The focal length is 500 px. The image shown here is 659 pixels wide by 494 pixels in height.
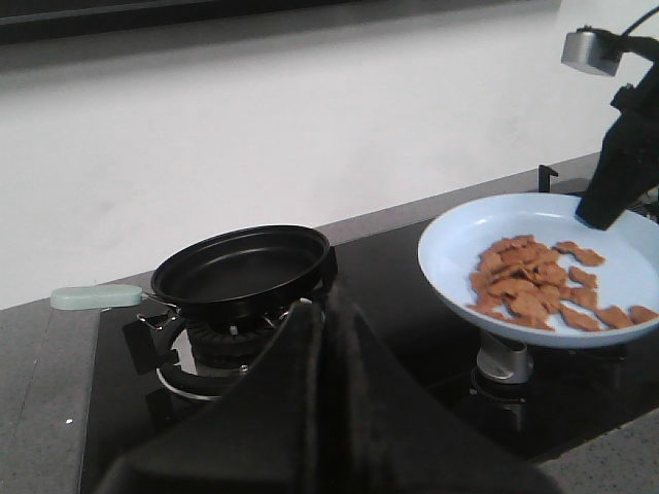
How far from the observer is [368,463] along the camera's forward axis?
0.062 m

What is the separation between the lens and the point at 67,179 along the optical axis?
640 mm

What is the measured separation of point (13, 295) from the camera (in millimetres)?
661

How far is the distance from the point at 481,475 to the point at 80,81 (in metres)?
0.666

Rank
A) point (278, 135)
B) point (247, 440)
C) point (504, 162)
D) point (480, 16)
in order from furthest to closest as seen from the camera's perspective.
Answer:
1. point (504, 162)
2. point (480, 16)
3. point (278, 135)
4. point (247, 440)

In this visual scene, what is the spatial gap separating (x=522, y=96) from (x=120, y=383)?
74.3 centimetres

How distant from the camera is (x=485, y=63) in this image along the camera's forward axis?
812 millimetres

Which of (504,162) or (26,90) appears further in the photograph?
(504,162)

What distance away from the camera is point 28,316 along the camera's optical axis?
0.630 metres

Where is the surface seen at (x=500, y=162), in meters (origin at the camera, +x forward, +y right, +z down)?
(0.886, 0.298, -0.109)

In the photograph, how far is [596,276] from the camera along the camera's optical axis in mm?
402

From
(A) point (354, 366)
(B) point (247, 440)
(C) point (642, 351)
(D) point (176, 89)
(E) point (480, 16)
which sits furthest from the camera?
(E) point (480, 16)

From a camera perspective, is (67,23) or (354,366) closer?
(354,366)

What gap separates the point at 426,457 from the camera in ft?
0.192

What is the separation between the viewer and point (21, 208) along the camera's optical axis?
24.85 inches

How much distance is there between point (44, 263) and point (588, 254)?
0.633 meters

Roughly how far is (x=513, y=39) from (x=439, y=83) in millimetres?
148

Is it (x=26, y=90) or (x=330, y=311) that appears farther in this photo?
(x=26, y=90)

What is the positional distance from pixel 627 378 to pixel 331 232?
17.97 inches

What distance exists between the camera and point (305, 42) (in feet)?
2.282

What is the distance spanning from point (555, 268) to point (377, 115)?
1.408 ft

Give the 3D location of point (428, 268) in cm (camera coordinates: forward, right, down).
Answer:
(41.0, 8.0, 3.6)

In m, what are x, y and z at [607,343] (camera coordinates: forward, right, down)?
(0.321, 0.174, 0.075)
